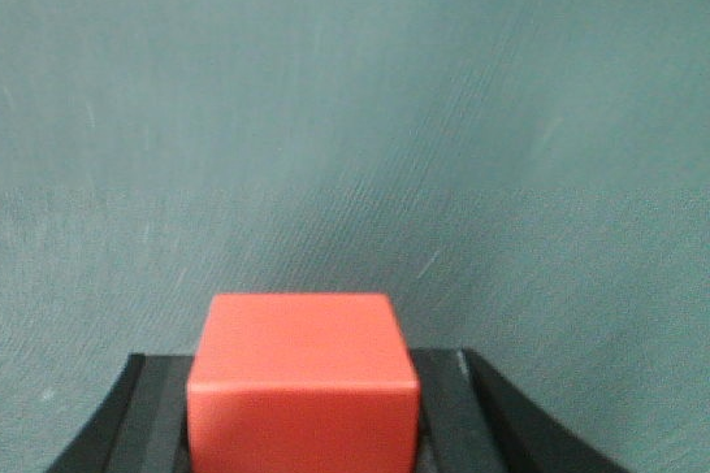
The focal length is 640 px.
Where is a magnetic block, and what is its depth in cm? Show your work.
Location: (303, 390)
Opposite edges: (189, 423), (416, 423)
Size in the image = 416 - 189 = 227 px
Actual size ≈ 3.2 cm
Depth = focal length · actual size / size in the image = 640 · 3.2 / 227 = 9.0 cm
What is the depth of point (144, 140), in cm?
28.7
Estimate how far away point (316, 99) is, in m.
0.282
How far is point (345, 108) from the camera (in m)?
0.278
